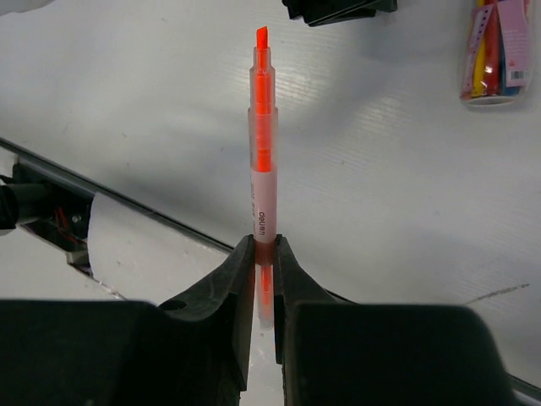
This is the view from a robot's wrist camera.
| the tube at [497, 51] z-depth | 9 in. |
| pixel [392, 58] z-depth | 12 in. |
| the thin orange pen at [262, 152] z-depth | 4 in. |
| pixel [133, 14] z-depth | 17 in. |
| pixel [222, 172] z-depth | 16 in. |
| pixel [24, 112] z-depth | 22 in. |
